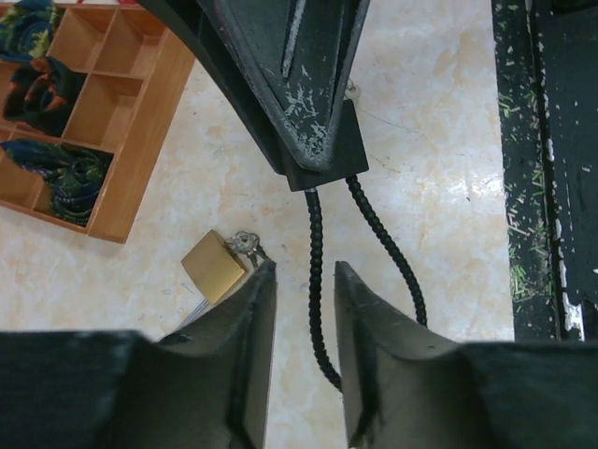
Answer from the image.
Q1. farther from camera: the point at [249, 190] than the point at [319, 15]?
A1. Yes.

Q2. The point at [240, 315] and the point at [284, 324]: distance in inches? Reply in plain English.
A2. 9.4 in

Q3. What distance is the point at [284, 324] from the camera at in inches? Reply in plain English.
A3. The depth is 12.7 in.

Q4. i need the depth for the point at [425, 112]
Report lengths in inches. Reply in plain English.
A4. It's 12.8 in away.

